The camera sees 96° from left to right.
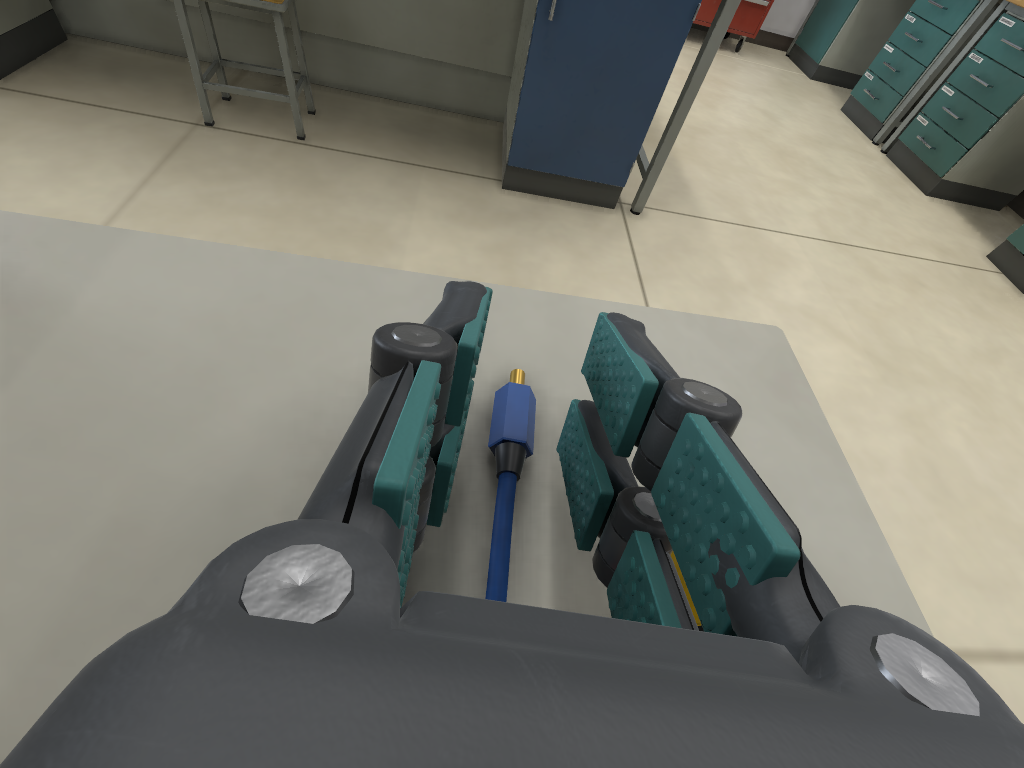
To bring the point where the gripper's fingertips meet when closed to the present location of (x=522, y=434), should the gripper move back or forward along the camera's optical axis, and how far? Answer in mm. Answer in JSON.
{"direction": "forward", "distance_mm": 27}

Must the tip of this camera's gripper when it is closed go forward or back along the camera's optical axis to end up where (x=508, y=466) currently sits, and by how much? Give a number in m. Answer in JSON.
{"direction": "forward", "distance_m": 0.021}

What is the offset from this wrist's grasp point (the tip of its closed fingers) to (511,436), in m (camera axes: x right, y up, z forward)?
(-0.005, -0.013, 0.025)

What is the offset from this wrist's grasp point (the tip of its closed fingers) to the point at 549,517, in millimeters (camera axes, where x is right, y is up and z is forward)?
(8, -40, 27)

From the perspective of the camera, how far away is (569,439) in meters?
0.14

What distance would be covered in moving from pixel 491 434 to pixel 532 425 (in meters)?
0.02

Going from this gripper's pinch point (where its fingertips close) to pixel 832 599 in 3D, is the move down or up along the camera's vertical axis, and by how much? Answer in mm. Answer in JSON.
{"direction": "down", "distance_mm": 22}

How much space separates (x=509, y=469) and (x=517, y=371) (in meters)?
0.04

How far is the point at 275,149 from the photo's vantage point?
5.361ft

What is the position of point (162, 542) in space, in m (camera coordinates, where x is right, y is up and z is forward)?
(-0.099, -0.045, 0.129)

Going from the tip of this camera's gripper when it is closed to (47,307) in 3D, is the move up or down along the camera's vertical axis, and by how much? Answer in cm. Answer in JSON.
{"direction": "up", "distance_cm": 3.3}

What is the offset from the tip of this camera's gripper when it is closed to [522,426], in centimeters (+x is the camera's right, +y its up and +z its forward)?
(-0.1, -1.0, 2.9)

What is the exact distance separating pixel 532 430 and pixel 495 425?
1.4 centimetres

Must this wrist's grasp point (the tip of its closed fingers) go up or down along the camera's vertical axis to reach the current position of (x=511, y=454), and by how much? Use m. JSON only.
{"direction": "down", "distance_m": 0.018}

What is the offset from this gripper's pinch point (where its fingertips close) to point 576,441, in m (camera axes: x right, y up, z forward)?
(0.014, -0.012, 0.005)

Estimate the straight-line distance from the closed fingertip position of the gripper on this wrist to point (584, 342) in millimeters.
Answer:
89

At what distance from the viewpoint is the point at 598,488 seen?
0.11 metres

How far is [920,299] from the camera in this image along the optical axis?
188.4cm

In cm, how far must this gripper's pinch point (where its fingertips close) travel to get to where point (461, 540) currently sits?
5.2

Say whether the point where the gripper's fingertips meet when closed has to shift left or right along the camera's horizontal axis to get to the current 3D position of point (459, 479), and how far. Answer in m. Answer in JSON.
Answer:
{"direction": "left", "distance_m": 0.023}
